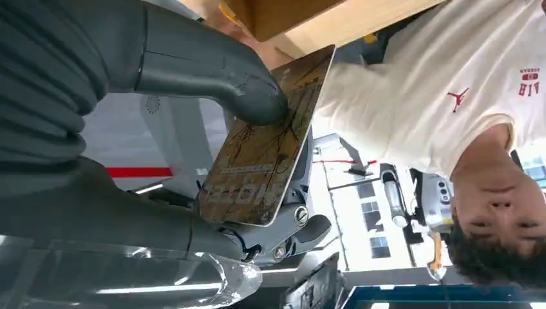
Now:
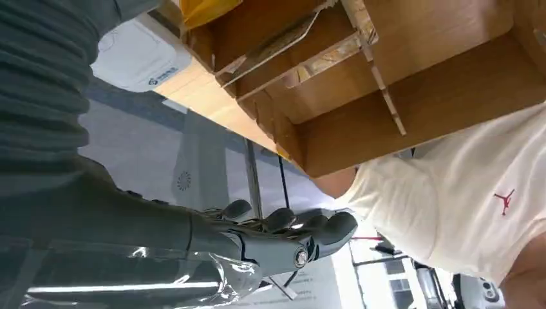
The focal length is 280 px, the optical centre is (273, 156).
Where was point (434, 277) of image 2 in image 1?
[399, 189]
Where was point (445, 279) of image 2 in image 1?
[409, 191]
